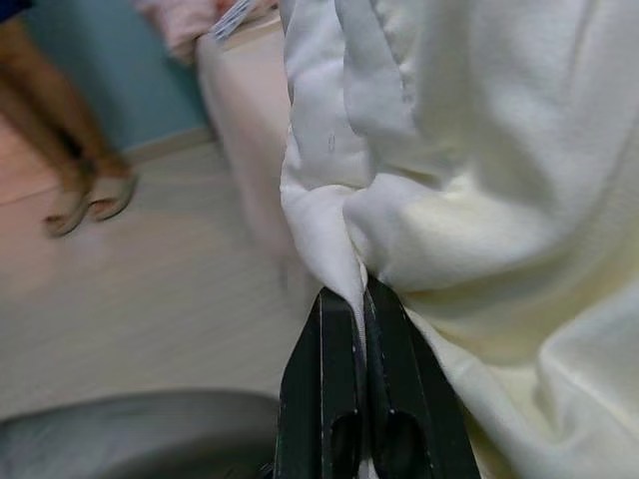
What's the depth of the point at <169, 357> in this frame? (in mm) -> 863 mm.
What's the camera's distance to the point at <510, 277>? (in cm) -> 7.5 cm.
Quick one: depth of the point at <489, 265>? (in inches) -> 2.8 in.
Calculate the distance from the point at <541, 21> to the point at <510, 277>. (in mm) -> 43 mm.
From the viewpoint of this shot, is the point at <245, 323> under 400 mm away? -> No.
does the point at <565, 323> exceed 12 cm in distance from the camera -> No.
